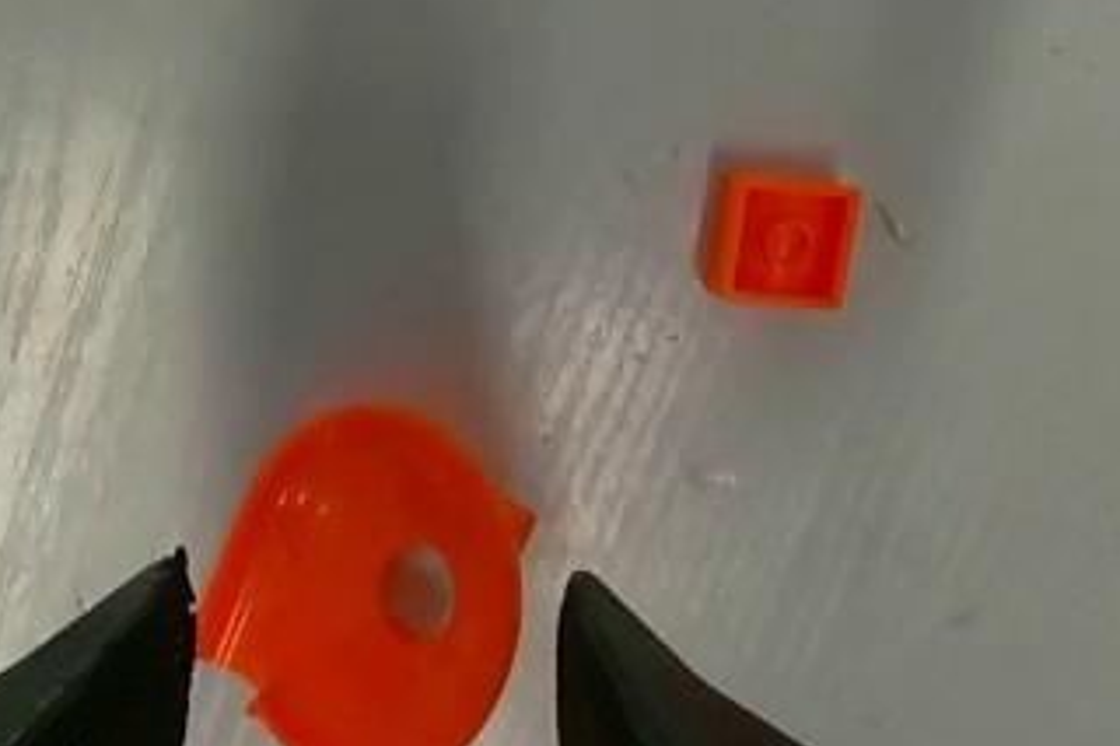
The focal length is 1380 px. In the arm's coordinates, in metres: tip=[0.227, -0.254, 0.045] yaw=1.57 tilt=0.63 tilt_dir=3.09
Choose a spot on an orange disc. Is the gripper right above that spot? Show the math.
Orange disc: pixel (376, 684)
Going straight down, the gripper lands at: (370, 505)
Gap right in the picture: about 0.001 m
Gap up in the picture: about -0.023 m
Picture right, in the arm's axes = (cos(yaw), sin(yaw)) = (cos(1.57), sin(1.57)) = (0.001, 1.000)
Picture up, in the arm's axes = (-sin(yaw), cos(yaw)) = (-1.000, 0.001)
Move = gap right * picture right + gap up * picture up = 0.001 * (0.001, 1.000) + (-0.023) * (-1.000, 0.001) = (0.023, 0.001) m
New position = tip + move = (0.227, -0.254) + (0.023, 0.001) = (0.250, -0.253) m
Length of the move = sqrt(0.023^2 + 0.001^2) = 0.023 m
Lined up (within 0.02 m)? 0.023 >= 0.02, so no
